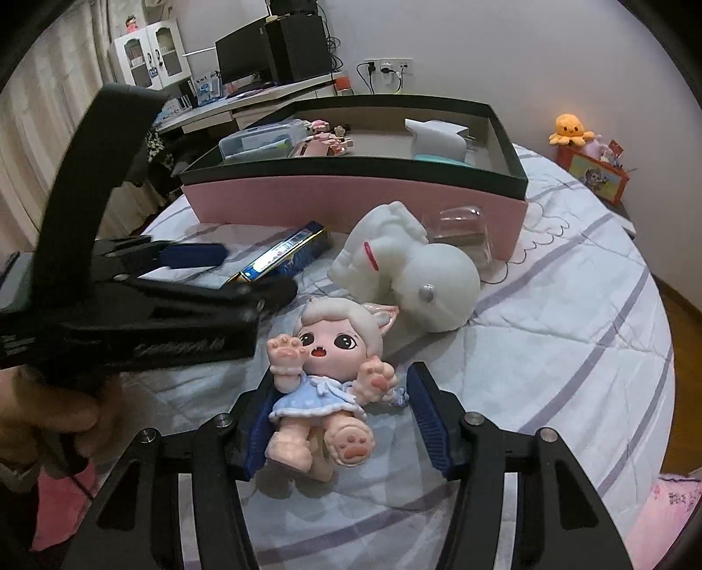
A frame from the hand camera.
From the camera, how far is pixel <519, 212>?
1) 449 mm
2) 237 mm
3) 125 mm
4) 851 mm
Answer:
3
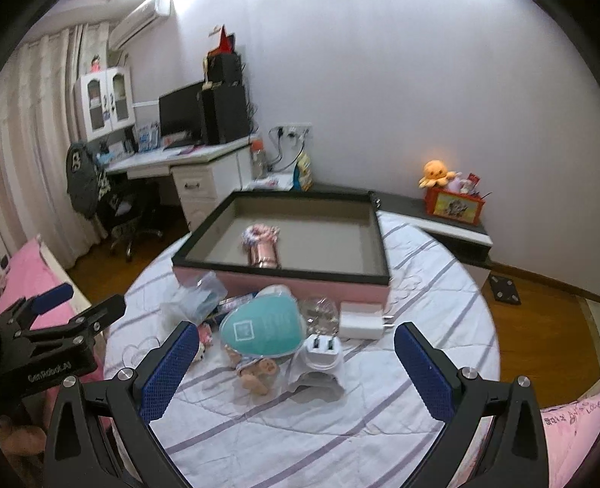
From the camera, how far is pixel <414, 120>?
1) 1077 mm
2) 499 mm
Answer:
1
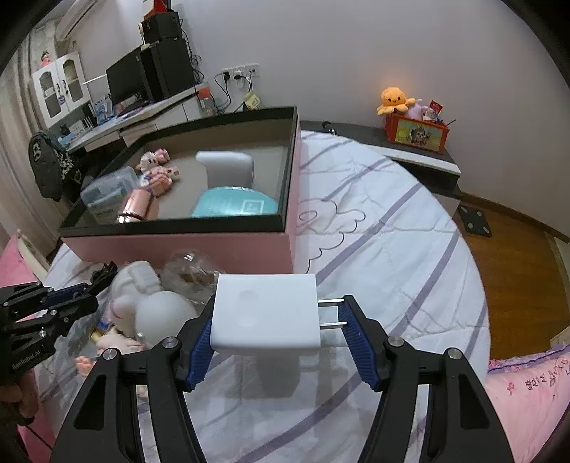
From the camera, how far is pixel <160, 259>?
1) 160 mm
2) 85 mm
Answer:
1
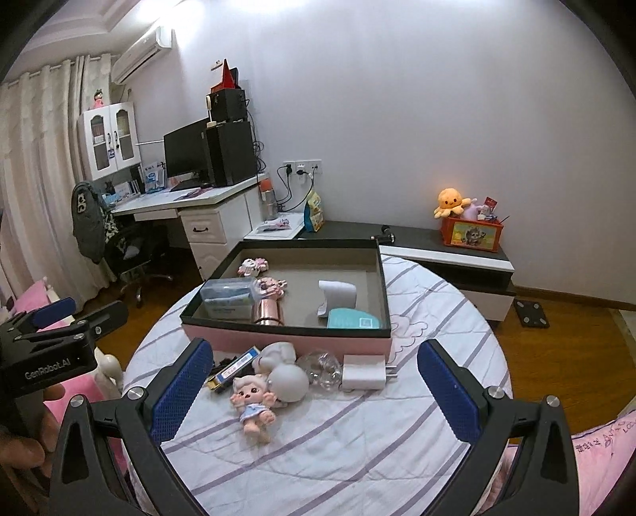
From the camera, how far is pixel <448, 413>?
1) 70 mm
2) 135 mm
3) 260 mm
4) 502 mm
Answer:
1
